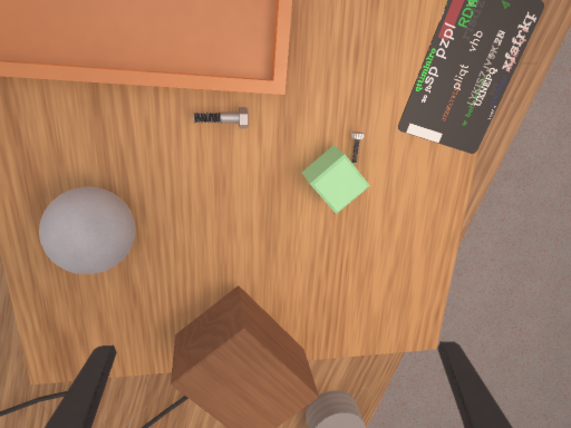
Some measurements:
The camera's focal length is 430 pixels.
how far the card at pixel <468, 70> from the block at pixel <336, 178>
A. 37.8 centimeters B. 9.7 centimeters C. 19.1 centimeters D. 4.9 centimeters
B
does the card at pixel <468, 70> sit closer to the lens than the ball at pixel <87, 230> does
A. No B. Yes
A
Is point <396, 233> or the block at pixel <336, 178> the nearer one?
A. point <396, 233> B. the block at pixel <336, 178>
B
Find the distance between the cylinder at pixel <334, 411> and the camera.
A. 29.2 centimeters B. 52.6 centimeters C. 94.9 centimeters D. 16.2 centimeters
A
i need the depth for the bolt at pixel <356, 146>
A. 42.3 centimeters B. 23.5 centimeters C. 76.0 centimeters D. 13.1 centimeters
B
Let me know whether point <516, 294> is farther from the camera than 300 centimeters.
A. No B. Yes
A
